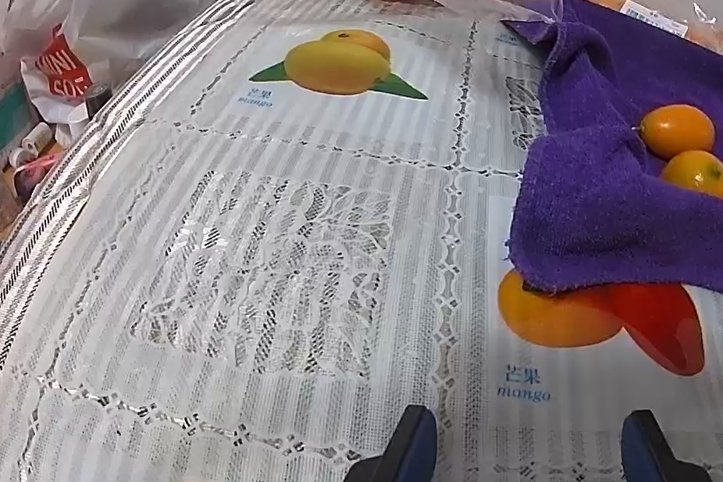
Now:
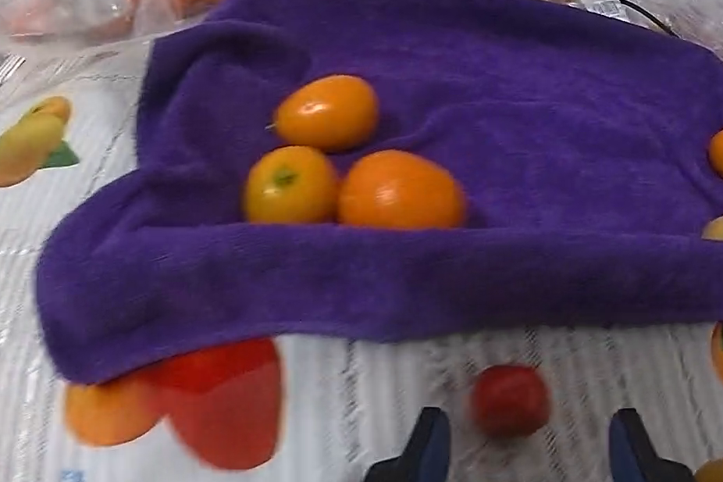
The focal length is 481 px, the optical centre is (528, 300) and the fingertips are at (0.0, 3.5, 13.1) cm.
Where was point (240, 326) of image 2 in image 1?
[671, 270]
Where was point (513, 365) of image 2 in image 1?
out of view
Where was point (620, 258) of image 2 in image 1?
out of view
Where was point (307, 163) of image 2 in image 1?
[722, 166]
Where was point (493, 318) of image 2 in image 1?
out of view
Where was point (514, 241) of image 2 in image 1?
out of view
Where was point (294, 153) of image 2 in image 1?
[709, 157]
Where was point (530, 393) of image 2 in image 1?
out of view
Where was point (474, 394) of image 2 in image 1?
out of view
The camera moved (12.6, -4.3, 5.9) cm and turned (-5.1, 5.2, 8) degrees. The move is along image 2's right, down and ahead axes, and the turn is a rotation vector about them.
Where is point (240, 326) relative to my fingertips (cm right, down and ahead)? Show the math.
Match in image 1: (671, 270)
Lens distortion: too large to triangulate
Depth ~ 12.8 cm
Right of the camera ~ -8.8 cm
Down from the camera ~ 0.8 cm
From the fingertips = (right, down, depth) - fingertips = (-8.8, 0.8, 12.8) - (0.0, 3.5, 13.1) = (-8.8, -2.7, -0.3) cm
Between the fingers? no
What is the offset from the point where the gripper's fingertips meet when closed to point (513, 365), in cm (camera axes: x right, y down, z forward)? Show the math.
Match in image 1: out of view, so can't triangulate
Depth ~ 14.0 cm
Right of the camera = (x - centre x) * depth / focal length = (513 - 528) * 14.0 / 481 = -0.4 cm
Down from the camera = (y - centre y) * depth / focal length = (365 - 300) * 14.0 / 481 = 1.9 cm
From the fingertips = (right, down, depth) - fingertips = (-0.4, 1.9, 14.0) - (0.0, 3.5, 13.1) = (-0.4, -1.6, 0.9) cm
Between the fingers? maybe
